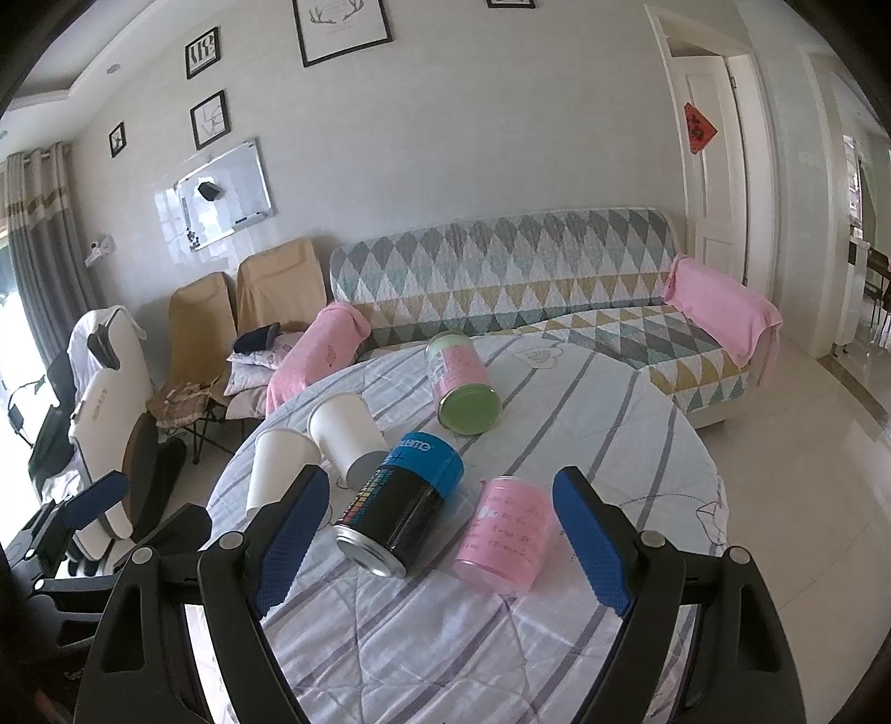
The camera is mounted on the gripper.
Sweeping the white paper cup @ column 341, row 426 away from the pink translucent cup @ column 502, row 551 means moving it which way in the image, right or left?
left

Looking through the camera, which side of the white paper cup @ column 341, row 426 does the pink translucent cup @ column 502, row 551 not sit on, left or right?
left

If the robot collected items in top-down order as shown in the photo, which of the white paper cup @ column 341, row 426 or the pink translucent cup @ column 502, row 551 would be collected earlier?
the white paper cup

